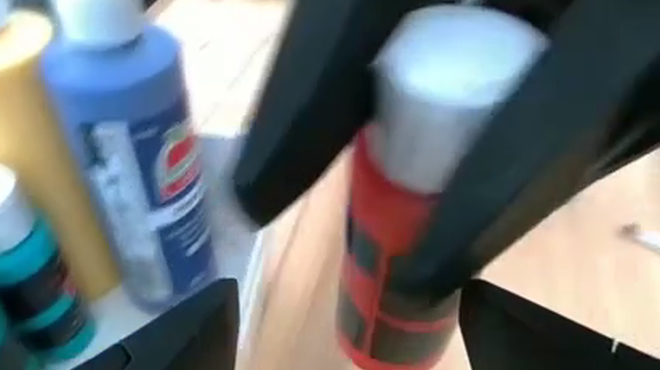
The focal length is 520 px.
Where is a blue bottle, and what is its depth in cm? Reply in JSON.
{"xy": [111, 61], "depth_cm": 17.4}
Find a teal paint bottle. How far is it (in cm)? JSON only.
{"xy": [7, 250], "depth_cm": 19.0}
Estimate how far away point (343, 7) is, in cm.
7.1
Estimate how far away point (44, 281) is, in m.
0.206
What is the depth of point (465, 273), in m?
0.065
